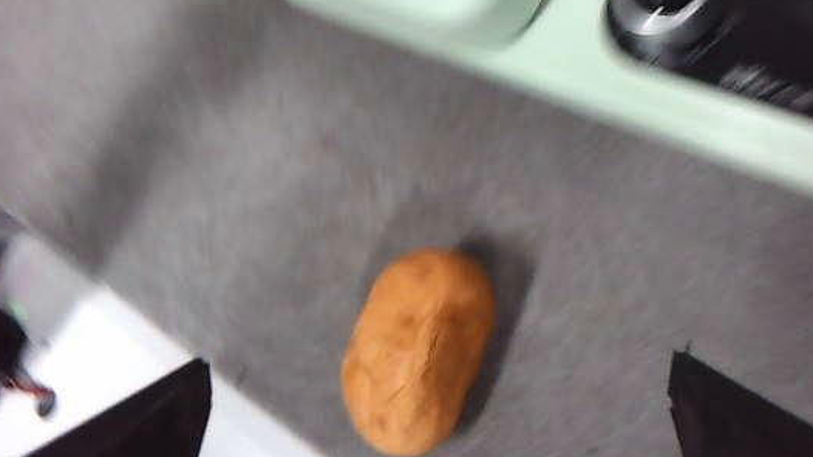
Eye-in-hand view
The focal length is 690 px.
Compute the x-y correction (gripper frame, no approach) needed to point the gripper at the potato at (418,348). left by 0.9 cm and down by 8.4 cm
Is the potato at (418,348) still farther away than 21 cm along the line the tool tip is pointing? no
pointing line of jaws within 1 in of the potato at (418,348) no
